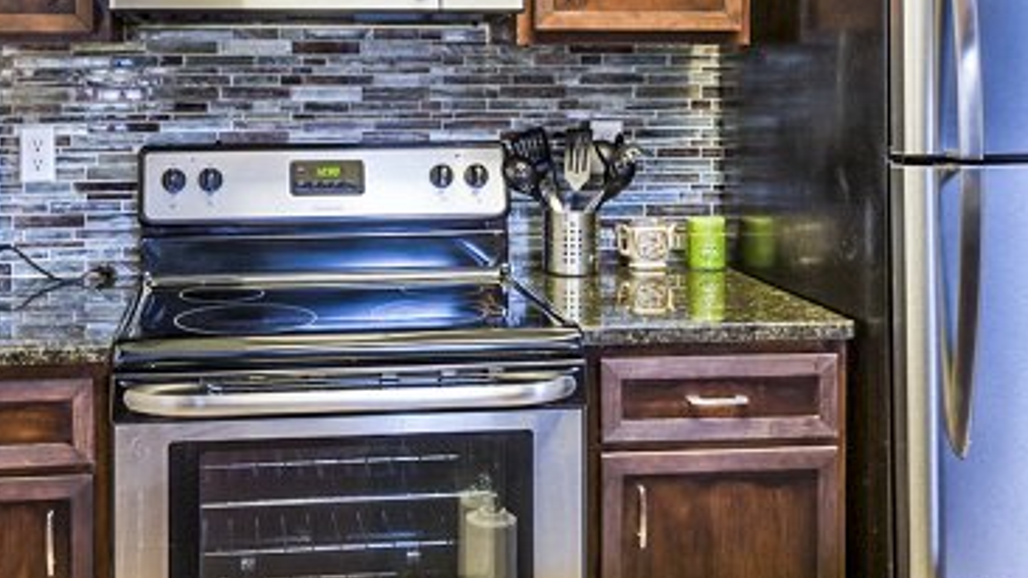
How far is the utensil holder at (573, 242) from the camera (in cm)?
258.4
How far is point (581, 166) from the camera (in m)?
2.590
